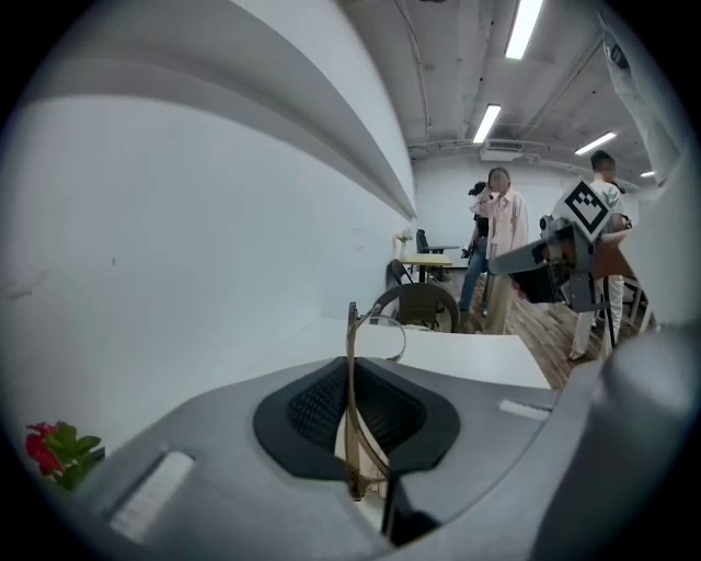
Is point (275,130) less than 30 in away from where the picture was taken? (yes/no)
yes

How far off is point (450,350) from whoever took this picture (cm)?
32.7 cm

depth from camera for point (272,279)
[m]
0.398 m

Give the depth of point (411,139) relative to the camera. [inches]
112.4 in

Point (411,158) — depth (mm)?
3782 mm

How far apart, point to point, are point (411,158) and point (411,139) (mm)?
1020 mm

